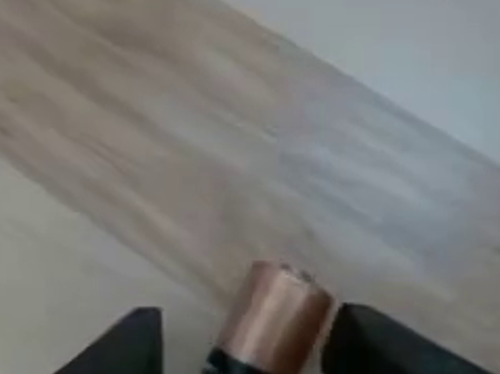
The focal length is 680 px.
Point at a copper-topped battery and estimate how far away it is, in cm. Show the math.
Pixel: (284, 305)
Opposite edges: (255, 365), (298, 272)
Apparent size = sqrt((298 - 255)**2 + (365 - 272)**2) = 102 px
Actual size ~ 1.5 cm
Distance = focal length * actual size / apparent size = 680 * 1.5 / 102 = 10.0 cm
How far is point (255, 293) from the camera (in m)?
0.098
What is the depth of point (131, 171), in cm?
10.8
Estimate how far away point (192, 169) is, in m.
0.106
